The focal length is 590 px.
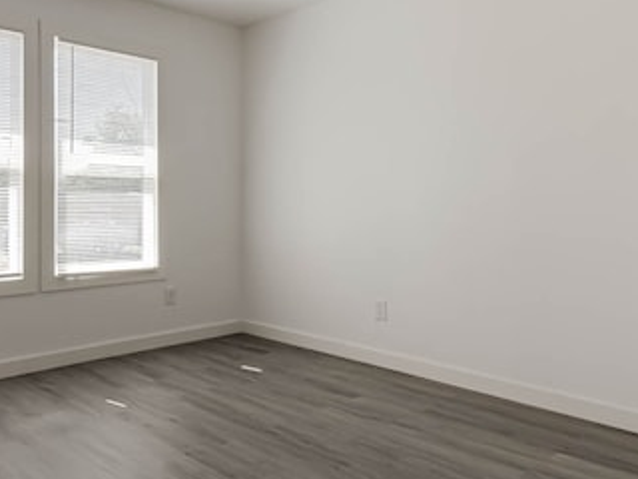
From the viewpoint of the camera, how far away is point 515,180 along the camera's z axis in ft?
12.4

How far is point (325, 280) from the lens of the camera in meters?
4.74

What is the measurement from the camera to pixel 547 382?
3756mm

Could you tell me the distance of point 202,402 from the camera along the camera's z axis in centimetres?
344

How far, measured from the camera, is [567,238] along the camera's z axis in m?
3.63

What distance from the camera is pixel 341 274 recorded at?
15.2 feet

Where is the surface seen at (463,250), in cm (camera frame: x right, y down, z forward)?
(88, 5, 403)

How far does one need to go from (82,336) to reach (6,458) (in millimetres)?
1602

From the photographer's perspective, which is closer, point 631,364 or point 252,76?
point 631,364

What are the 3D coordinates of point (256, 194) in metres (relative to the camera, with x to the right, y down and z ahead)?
(-0.57, -0.40, 5.17)

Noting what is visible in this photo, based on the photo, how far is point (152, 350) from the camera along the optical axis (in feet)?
14.8

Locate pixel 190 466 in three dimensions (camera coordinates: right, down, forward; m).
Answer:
(-0.58, 0.99, 2.63)

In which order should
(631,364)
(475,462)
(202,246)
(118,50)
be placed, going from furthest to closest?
1. (202,246)
2. (118,50)
3. (631,364)
4. (475,462)

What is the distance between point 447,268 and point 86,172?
258 centimetres

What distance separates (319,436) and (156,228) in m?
2.22

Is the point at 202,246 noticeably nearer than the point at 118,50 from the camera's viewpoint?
No

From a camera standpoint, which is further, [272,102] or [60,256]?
[272,102]

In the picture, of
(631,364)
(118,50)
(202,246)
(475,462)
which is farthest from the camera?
(202,246)

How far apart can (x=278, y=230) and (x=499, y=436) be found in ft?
7.84

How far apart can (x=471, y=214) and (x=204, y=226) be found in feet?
7.03

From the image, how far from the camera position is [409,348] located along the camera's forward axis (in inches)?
170

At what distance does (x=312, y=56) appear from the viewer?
4715mm

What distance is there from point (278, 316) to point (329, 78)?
2.00 meters
